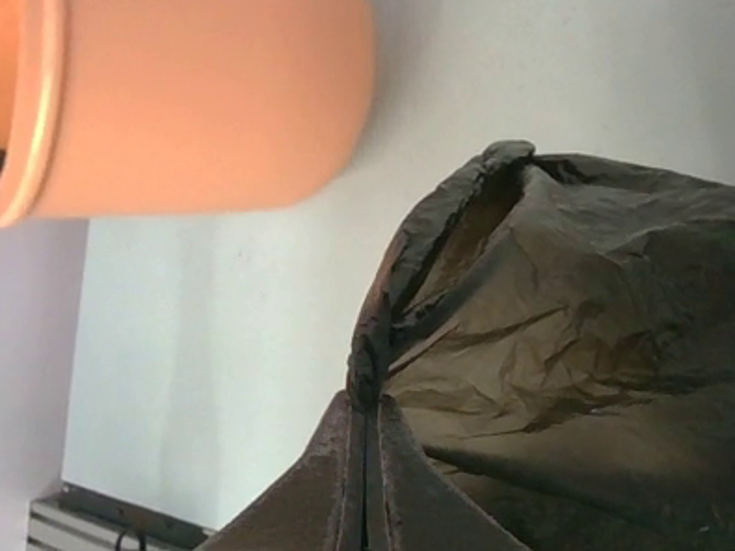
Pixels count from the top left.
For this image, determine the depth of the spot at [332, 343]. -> about 65.5 centimetres
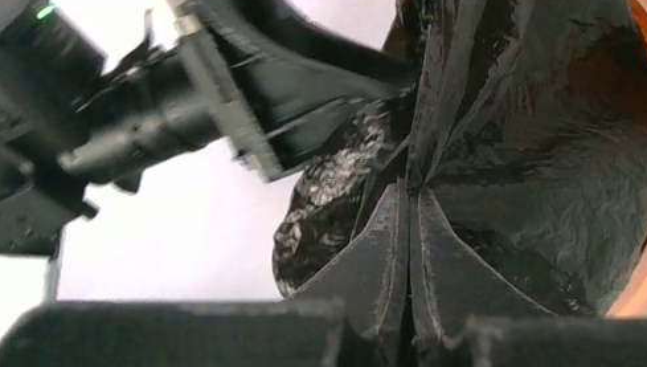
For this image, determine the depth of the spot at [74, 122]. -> about 33.6 centimetres
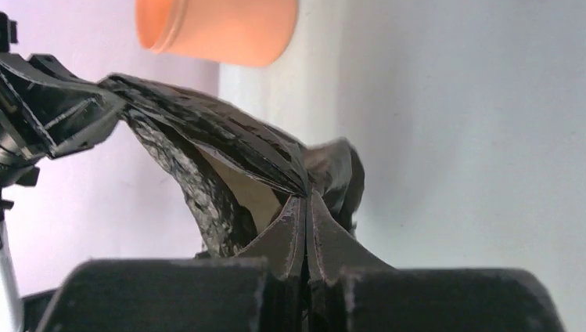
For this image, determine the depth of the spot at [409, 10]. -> about 47.2 centimetres
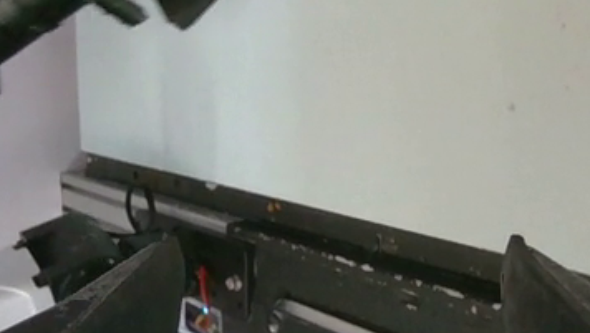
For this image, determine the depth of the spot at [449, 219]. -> about 44.9 centimetres
